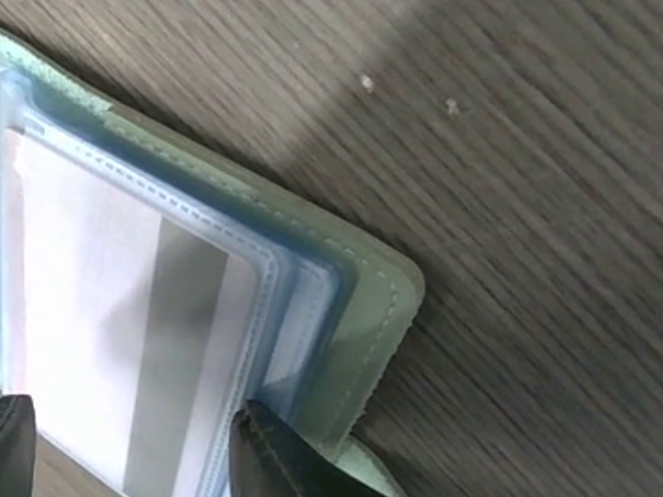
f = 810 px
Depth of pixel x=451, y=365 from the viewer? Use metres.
0.129 metres.

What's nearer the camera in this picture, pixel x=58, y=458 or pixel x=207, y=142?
Pixel x=207, y=142.

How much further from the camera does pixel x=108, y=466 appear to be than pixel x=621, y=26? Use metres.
0.081 metres.

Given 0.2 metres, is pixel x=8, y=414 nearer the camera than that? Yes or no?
Yes.

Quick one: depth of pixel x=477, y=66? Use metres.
0.105 metres.

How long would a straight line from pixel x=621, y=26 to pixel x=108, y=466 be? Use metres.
0.135 metres.

